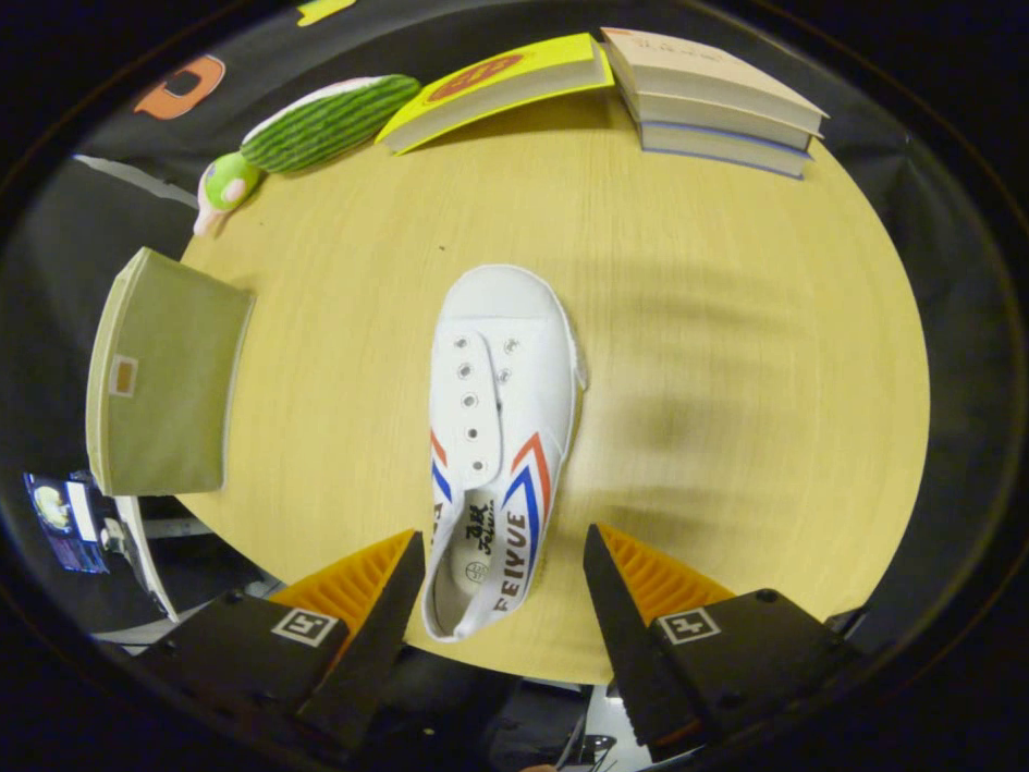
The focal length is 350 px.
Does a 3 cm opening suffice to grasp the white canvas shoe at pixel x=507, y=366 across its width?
no

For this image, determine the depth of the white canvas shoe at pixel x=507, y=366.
7 in

